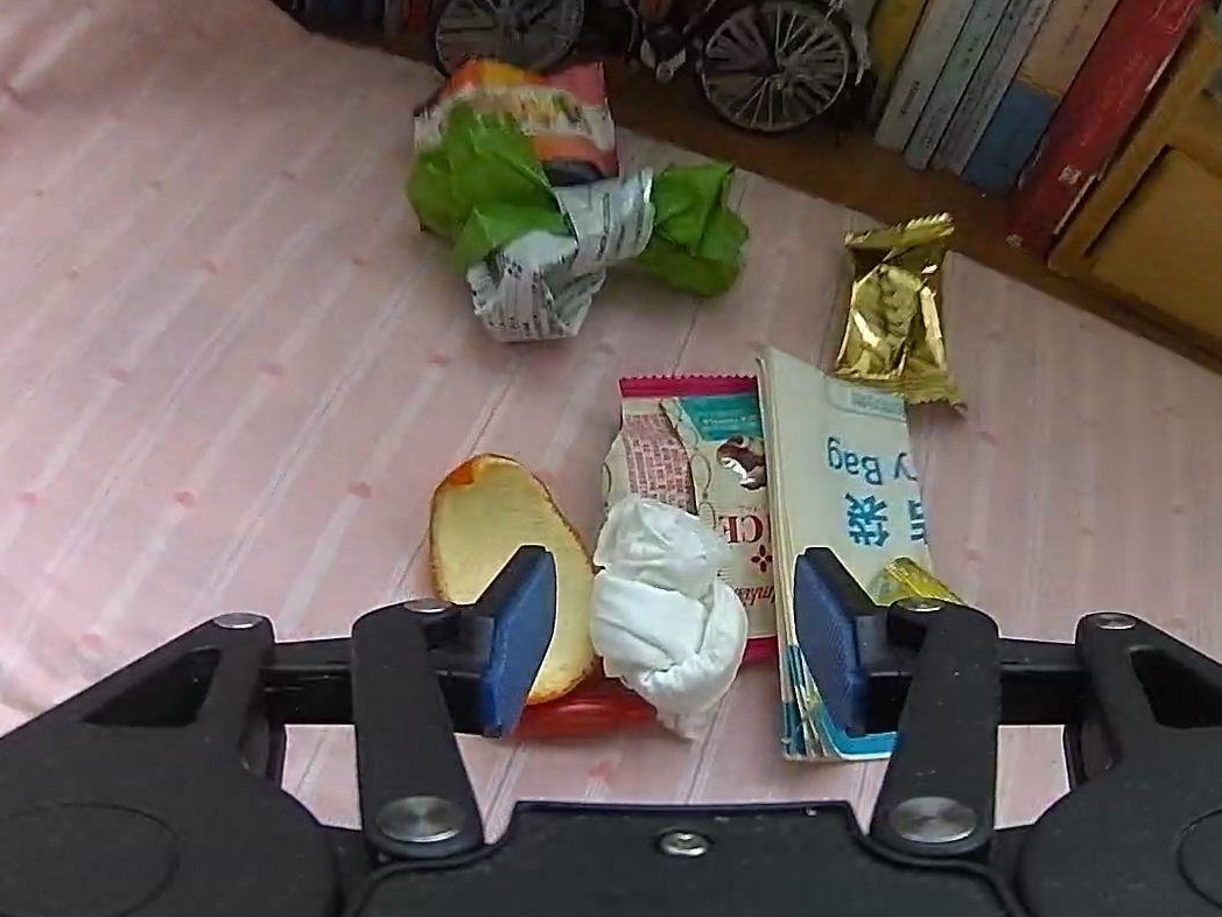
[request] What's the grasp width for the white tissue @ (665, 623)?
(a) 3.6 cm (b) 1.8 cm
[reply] (a)
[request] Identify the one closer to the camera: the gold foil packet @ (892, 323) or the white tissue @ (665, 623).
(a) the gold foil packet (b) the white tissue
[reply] (b)
